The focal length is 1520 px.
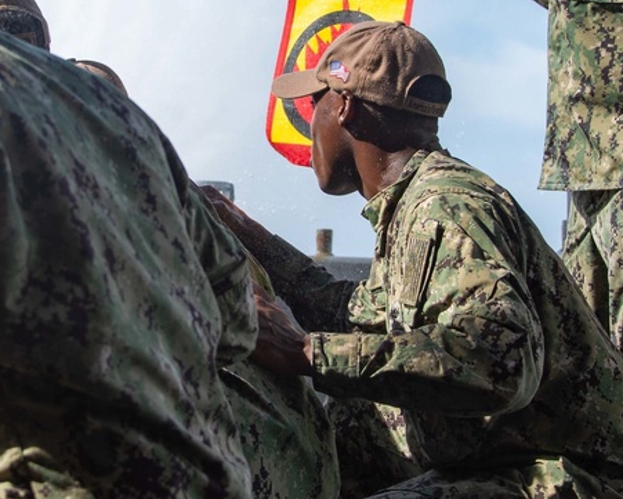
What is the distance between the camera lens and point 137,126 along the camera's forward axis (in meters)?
2.24

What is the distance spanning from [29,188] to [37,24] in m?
2.75

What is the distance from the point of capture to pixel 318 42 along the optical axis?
23.0ft

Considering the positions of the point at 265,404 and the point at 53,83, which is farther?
the point at 265,404

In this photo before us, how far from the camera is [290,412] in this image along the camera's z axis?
3023 mm

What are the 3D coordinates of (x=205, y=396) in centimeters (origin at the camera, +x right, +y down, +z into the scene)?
(-15, 21, 217)

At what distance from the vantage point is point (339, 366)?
3034 millimetres

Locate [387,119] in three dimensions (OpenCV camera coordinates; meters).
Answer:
(0.18, -0.31, 3.67)

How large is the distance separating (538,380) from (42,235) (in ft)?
4.71

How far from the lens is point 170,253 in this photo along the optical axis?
2165 mm

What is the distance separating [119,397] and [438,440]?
156cm

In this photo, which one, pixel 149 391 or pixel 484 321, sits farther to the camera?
pixel 484 321

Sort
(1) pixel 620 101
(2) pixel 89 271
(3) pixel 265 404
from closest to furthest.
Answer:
1. (2) pixel 89 271
2. (3) pixel 265 404
3. (1) pixel 620 101

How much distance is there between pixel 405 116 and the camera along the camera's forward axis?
3.68 metres

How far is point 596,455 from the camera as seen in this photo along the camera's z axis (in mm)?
3307

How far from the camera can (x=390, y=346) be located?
3.04 metres

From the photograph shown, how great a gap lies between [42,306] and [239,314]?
58cm

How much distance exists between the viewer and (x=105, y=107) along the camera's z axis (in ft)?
7.20

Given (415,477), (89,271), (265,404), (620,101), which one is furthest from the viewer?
(620,101)

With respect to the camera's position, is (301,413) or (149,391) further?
(301,413)

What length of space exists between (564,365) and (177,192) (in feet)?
4.23

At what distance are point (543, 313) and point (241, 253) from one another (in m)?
1.02

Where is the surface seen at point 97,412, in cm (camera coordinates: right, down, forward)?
(-28, 21, 198)
